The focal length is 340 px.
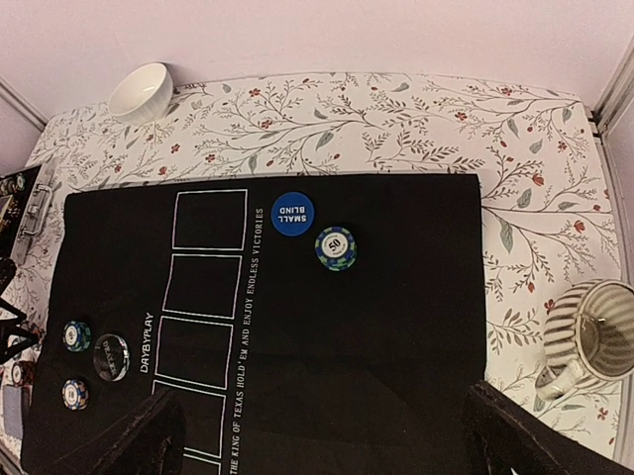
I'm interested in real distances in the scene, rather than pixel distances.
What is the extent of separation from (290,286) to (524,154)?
12.47 inches

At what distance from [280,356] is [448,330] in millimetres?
165

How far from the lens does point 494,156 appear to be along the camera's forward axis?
357mm

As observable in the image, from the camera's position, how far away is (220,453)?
0.950 feet

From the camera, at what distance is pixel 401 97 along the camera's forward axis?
0.415 m

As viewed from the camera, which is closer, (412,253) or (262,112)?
(412,253)

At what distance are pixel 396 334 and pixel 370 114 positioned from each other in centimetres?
27.3

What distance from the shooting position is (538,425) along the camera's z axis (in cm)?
6.0

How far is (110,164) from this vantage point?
19.22 inches

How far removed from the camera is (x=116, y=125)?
1.736 ft

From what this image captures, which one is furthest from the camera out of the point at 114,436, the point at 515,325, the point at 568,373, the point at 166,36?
the point at 166,36

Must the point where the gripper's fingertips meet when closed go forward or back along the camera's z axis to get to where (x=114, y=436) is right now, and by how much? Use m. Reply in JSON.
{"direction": "back", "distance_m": 0.032}

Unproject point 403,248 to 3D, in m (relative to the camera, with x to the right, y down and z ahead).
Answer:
(0.086, 0.013, 0.334)

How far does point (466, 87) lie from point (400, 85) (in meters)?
0.092

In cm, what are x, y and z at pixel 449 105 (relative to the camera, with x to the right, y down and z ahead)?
(17.0, -17.1, 39.7)

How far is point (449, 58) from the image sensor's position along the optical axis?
38.6 cm

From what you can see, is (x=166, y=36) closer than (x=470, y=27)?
No

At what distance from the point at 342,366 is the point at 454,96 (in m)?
0.362

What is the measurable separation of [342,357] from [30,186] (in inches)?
25.60

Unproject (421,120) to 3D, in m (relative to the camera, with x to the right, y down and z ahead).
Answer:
(0.129, -0.146, 0.395)

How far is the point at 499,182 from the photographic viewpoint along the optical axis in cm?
34.4

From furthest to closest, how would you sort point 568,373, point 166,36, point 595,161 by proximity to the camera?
1. point 166,36
2. point 595,161
3. point 568,373

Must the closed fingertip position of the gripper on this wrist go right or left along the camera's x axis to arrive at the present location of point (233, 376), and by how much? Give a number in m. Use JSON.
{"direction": "left", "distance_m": 0.089}

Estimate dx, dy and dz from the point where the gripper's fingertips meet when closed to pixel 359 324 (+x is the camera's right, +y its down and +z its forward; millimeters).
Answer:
(38, 33, 224)

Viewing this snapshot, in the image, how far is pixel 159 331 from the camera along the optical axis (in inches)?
13.94

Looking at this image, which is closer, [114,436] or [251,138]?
[114,436]

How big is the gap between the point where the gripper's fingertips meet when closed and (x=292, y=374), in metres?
0.234
